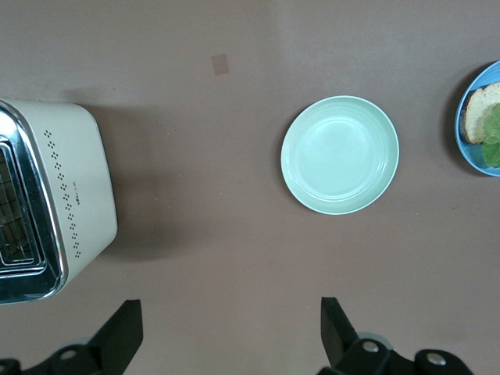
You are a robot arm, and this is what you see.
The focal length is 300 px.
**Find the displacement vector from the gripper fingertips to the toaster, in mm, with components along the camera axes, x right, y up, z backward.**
(-225, 34, -199)

